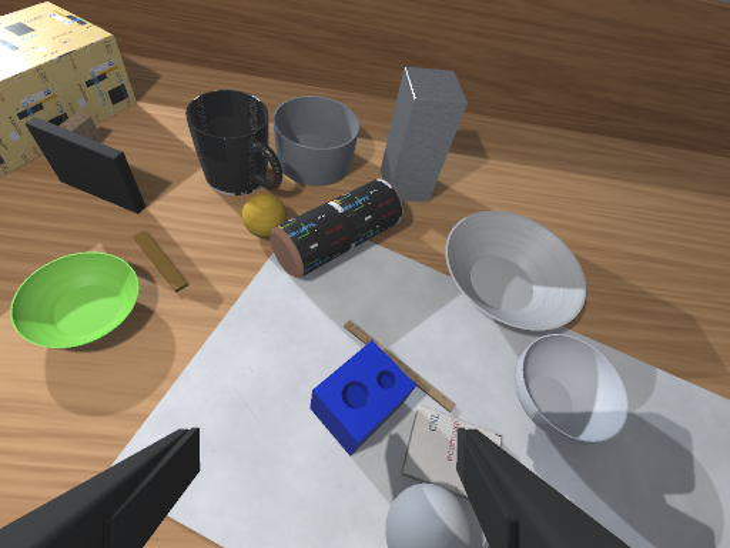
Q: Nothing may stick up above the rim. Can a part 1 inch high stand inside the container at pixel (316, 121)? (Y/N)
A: Y
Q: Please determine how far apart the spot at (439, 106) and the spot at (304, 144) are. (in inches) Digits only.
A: 8
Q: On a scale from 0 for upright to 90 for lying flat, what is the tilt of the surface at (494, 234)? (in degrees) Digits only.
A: 48
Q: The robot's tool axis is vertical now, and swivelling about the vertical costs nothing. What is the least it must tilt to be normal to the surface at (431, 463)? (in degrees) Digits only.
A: 0
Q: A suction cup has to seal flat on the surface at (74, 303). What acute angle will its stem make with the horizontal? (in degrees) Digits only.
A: 90
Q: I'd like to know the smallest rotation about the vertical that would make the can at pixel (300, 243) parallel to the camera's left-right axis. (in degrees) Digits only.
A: 40
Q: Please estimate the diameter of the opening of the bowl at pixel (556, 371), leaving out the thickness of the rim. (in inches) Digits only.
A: 3
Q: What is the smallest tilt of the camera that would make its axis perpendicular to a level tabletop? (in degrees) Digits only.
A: 35
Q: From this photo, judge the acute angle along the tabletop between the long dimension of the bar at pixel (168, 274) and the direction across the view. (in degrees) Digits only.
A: 47
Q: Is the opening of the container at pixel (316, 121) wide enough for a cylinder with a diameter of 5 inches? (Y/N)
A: N
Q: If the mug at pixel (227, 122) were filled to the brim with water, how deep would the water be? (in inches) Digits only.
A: 3
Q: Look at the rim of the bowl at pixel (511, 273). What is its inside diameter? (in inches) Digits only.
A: 5
